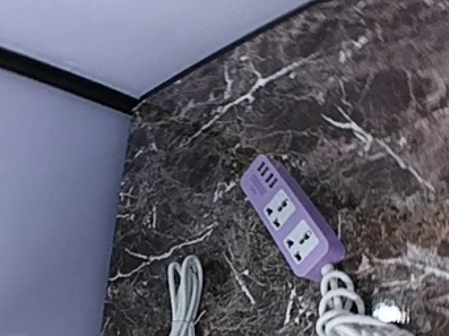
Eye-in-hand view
After a pan to centre the purple power strip that stops halfway, on which side of centre does the purple power strip remain, left or right?
right

Which way should a virtual pan shift the view, right or left, so that the purple power strip drifts toward the centre?
right

